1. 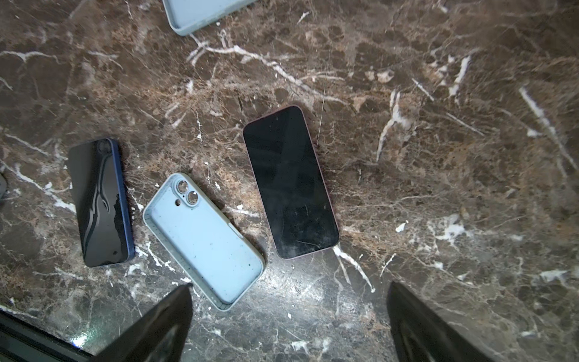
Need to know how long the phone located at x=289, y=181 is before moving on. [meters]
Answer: It comes to about 0.146 m.
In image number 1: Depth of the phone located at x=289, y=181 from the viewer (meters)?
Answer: It's about 0.218 m away.
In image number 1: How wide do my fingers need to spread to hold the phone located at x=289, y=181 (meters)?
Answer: Around 0.070 m across.
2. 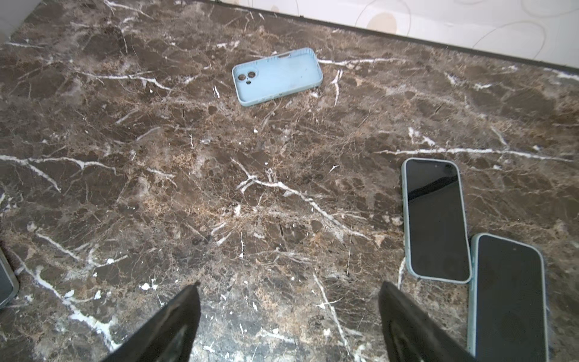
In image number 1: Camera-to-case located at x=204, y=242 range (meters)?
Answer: Close to 0.237 m.
